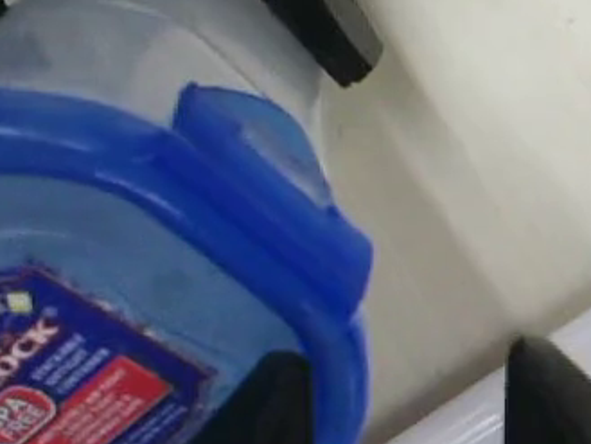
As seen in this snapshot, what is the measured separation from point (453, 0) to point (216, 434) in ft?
0.65

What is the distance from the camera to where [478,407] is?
264 millimetres

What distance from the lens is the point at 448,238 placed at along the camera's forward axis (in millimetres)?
266

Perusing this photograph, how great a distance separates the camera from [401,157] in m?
0.27

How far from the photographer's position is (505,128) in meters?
0.26

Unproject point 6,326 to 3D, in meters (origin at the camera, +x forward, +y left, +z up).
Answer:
(0.106, 0.033, -0.012)

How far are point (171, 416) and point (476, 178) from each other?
163 mm

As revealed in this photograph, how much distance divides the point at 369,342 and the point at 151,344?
0.17 m

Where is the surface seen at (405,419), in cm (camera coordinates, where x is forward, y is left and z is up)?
(27.3, -3.4, -6.1)

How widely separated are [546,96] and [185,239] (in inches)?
7.10

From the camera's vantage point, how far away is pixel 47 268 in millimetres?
102

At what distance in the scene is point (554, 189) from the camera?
256 millimetres

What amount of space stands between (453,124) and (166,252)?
0.576ft

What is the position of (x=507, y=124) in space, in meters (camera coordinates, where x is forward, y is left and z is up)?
(0.258, -0.063, 0.029)

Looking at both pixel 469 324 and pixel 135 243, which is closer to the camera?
pixel 135 243

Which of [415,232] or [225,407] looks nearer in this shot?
[225,407]

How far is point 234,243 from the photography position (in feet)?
0.34

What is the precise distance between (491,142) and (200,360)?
16.7cm

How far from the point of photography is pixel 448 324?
26.7 centimetres

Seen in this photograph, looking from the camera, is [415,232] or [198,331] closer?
[198,331]

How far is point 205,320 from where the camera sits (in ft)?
0.36
